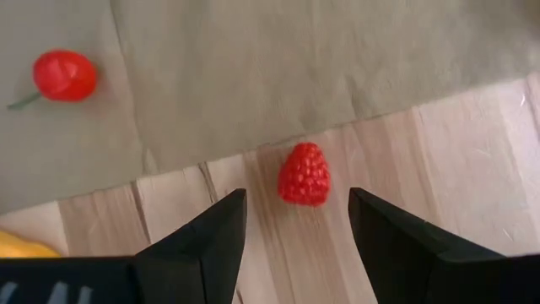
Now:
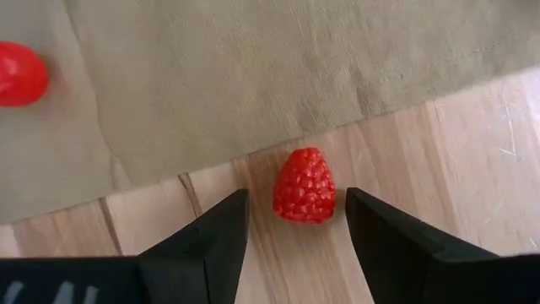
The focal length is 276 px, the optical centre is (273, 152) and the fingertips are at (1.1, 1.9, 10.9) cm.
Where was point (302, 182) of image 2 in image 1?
[301, 170]
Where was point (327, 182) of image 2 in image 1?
[323, 171]
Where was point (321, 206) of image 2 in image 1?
[317, 189]
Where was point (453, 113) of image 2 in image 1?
[435, 118]
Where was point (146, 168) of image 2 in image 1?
[171, 157]
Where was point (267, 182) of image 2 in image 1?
[273, 171]
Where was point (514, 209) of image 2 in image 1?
[489, 204]
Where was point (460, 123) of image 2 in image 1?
[441, 127]
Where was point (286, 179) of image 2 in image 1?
[288, 167]
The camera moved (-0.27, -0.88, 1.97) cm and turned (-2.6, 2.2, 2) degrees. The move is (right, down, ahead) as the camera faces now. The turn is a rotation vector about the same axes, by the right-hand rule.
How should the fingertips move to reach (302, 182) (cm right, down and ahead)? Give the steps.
Match in image 1: (301, 170)
Lens distortion: small
Without the rotation = (301, 170) rotated by (2.6, -2.2, -2) degrees = (291, 157)
Disparity in y = 157 − 182 = -25 px
Pixels from centre = 157 − 152 = 5 px
Depth = (focal length × move down − pixels from centre × move ahead) / disparity = (276 × (-0.88) − 5 × 1.97) / (-25) = (-242.88 − 9.85) / (-25) = -252.73 / (-25) = 10.1 cm
Right of the camera = (x − centre x) × depth / focal length = (302 − 273) × 10.1 / 276 = 1.1 cm
Down from the camera = (y − centre y) × depth / focal length = (182 − 152) × 10.1 / 276 = 1.1 cm
Offset = (right, down, depth) − fingertips = (1.1, 1.1, 10.1) − (1.1, 1.9, 10.9) = (0.0, -0.8, -0.8) cm
Between the fingers? yes
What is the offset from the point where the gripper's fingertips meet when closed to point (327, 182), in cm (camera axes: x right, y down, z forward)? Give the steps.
Match in image 1: (323, 171)
Lens distortion: small
Without the rotation = (323, 171) rotated by (2.6, -2.2, -2) degrees = (312, 157)
Disparity in y = 157 − 182 = -25 px
Pixels from centre = 157 − 152 = 5 px
Depth = (focal length × move down − pixels from centre × move ahead) / disparity = (276 × (-0.88) − 5 × 1.97) / (-25) = (-242.88 − 9.85) / (-25) = -252.73 / (-25) = 10.1 cm
Right of the camera = (x − centre x) × depth / focal length = (327 − 273) × 10.1 / 276 = 2.0 cm
Down from the camera = (y − centre y) × depth / focal length = (182 − 152) × 10.1 / 276 = 1.1 cm
Offset = (right, down, depth) − fingertips = (2.0, 1.1, 10.1) − (1.1, 1.9, 10.9) = (0.9, -0.8, -0.8) cm
Between the fingers? yes
